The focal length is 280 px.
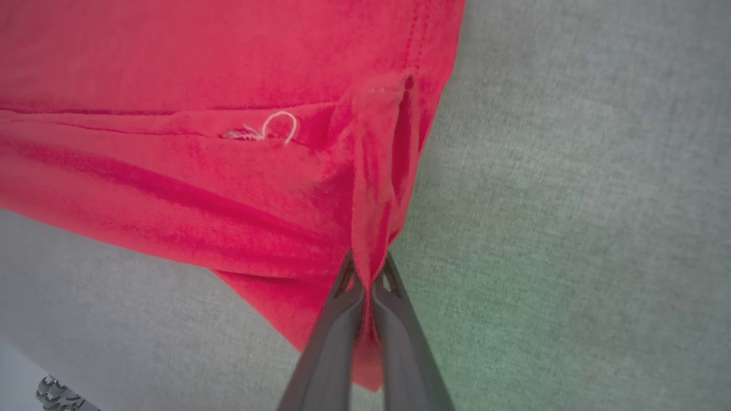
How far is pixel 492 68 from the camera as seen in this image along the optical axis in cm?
11.2

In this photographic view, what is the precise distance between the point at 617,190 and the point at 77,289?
0.288 metres

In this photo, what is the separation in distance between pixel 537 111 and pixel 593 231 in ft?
0.169

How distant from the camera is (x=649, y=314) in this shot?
0.343 feet

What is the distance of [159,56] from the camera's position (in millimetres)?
139

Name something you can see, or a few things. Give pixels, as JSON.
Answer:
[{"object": "loose thread", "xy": [261, 136]}]

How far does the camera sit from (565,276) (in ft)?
0.360

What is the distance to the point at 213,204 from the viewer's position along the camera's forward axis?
0.132 m

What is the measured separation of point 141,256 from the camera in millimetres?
152

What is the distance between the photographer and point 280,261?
125 mm

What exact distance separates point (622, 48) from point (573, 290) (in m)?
0.096

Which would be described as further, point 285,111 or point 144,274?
point 144,274

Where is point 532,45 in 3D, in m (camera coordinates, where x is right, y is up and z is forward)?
(0.066, 0.072, 0.109)

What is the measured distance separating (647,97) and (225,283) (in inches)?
7.79

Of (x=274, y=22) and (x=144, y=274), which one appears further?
(x=144, y=274)

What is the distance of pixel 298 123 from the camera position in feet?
0.390

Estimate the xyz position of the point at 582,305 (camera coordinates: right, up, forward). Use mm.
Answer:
(85, -31, 109)

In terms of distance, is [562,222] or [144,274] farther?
[144,274]
